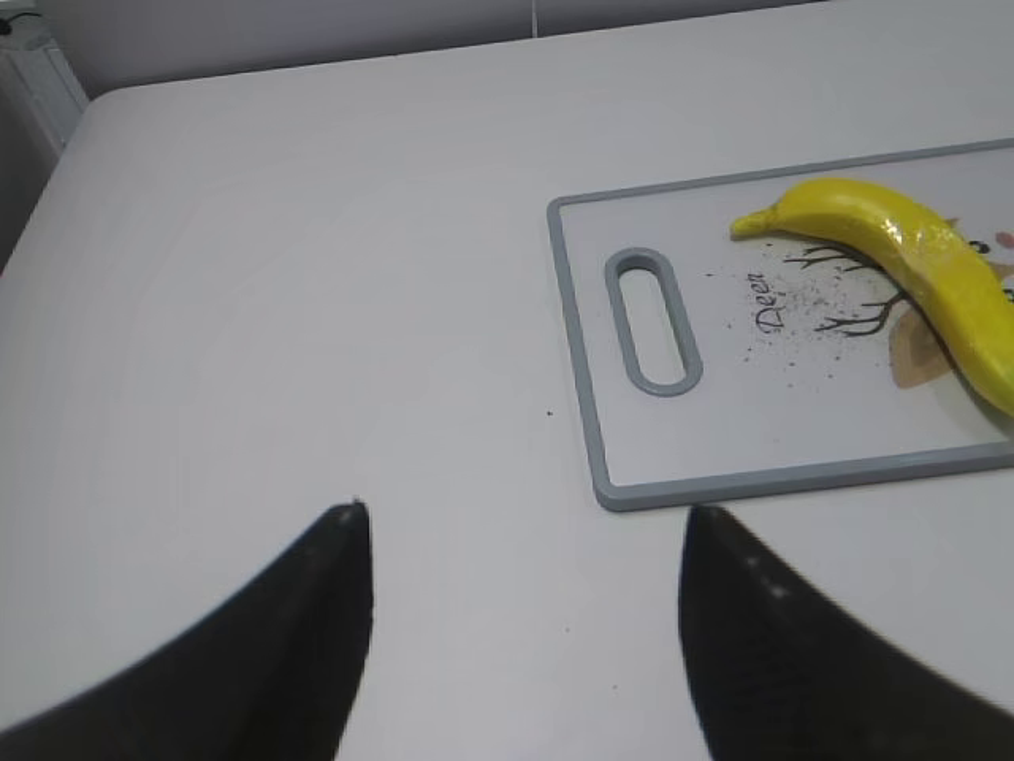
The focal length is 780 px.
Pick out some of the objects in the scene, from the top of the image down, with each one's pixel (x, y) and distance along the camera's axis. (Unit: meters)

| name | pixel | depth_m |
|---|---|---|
| yellow banana | [956, 289] | 0.395 |
| white cutting board | [819, 373] | 0.404 |

